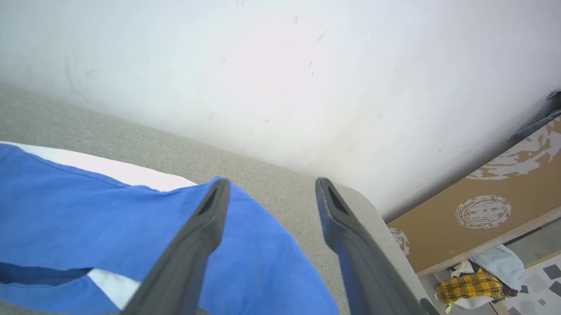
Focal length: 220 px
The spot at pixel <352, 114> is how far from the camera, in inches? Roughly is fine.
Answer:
22
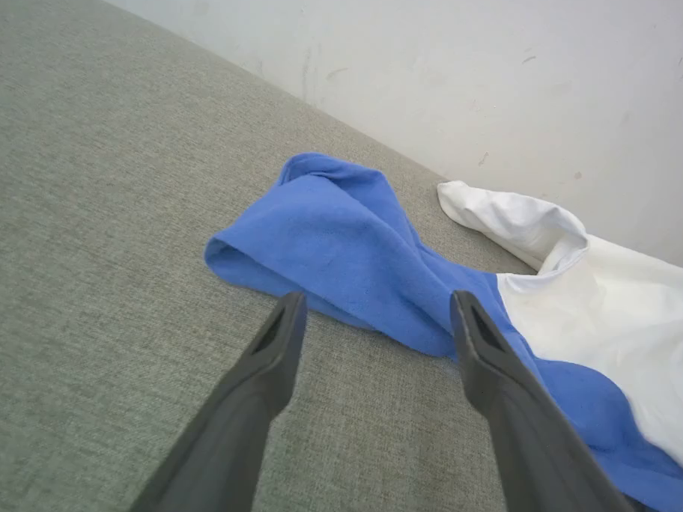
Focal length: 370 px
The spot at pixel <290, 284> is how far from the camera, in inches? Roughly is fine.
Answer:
7
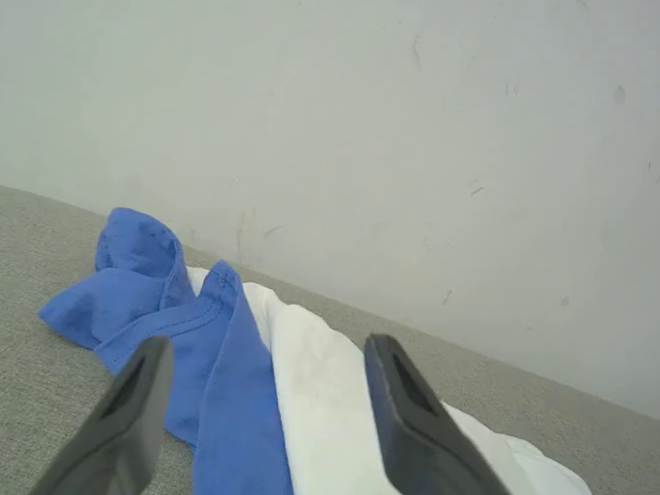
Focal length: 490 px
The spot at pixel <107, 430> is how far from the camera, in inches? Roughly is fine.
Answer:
3
